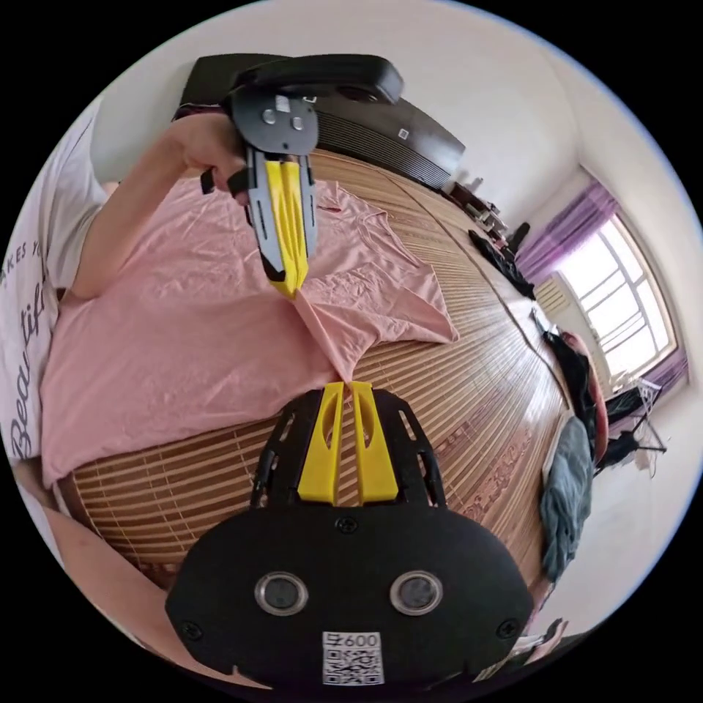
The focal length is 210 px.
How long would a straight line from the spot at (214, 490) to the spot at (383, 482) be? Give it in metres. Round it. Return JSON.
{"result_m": 0.16}
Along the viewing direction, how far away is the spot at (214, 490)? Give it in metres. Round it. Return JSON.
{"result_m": 0.13}
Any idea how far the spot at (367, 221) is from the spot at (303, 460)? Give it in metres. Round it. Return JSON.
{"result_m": 0.51}
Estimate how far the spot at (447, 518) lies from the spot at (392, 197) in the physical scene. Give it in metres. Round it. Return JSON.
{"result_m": 0.86}
